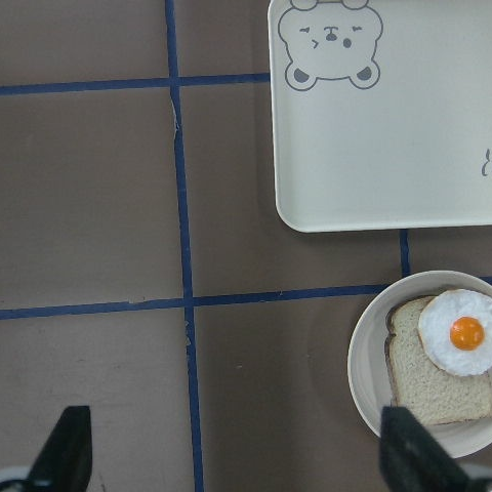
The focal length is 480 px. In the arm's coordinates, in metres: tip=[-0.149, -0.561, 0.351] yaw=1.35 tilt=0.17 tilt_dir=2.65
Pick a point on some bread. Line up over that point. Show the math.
Bread: pixel (440, 397)
Spot straight below the gripper: (195, 316)
Gap right in the picture: about 0.257 m
Gap up in the picture: about -0.090 m
Picture right, in the arm's axes = (cos(yaw), sin(yaw)) = (cos(1.35), sin(1.35)) = (0.219, 0.976)
Picture up, in the arm's axes = (-sin(yaw), cos(yaw)) = (-0.976, 0.219)
Move = gap right * picture right + gap up * picture up = 0.257 * (0.219, 0.976) + (-0.090) * (-0.976, 0.219) = (0.144, 0.231) m
Target = tip + move = (-0.149, -0.561) + (0.144, 0.231) = (-0.005, -0.330) m
Distance to move = sqrt(0.144^2 + 0.231^2) = 0.272 m
Lined up already (within 0.02 m)? 0.272 >= 0.02, so no
